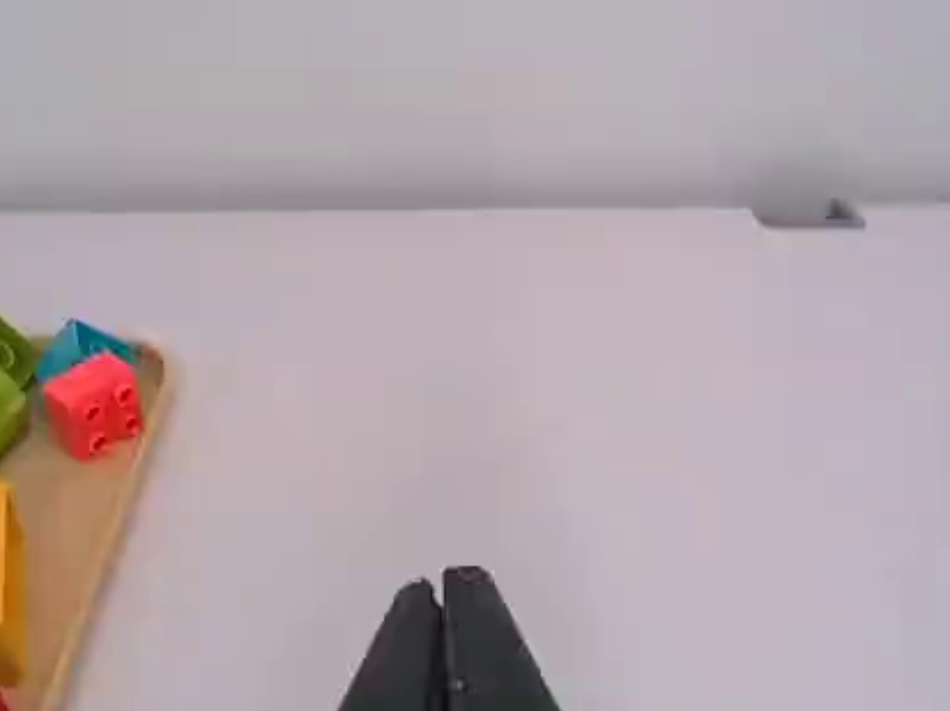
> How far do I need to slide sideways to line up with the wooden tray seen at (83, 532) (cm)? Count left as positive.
13.6
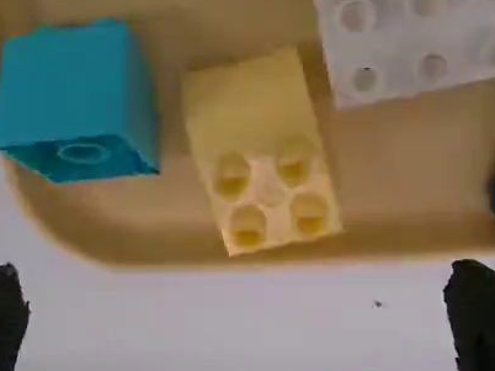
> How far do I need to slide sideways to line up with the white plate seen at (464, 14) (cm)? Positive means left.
-5.2
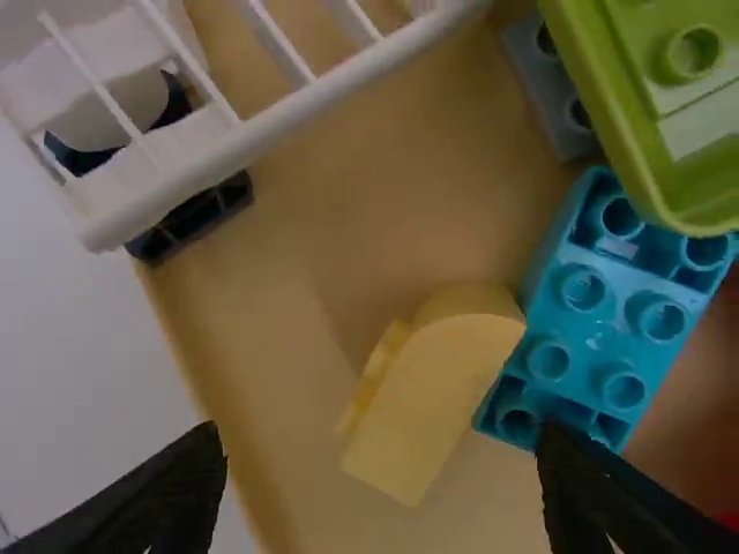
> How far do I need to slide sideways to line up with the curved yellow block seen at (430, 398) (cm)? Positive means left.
-1.0
